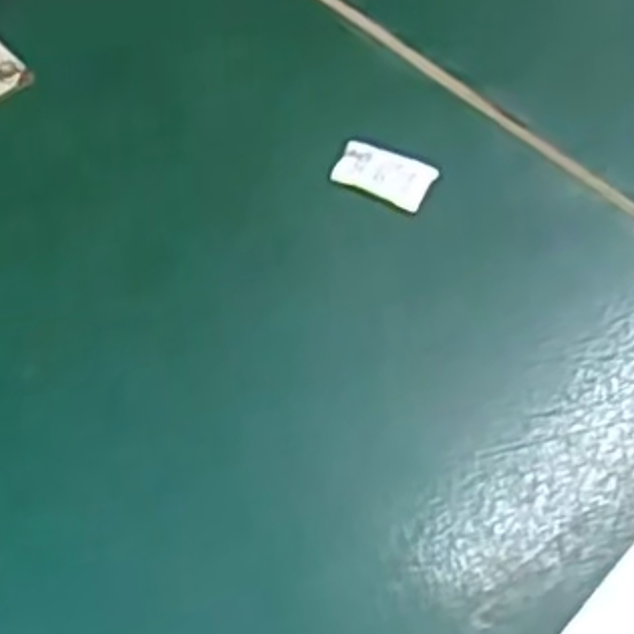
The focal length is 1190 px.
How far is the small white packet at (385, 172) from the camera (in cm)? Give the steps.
Edges: (339, 156), (429, 193)
True size ≈ 4.1 cm
Size in pixels = √((429 − 339)² + (193 − 156)²) = 97 px
Depth = focal length × true size ÷ size in pixels = 1190 × 4.1 ÷ 97 = 50.3 cm
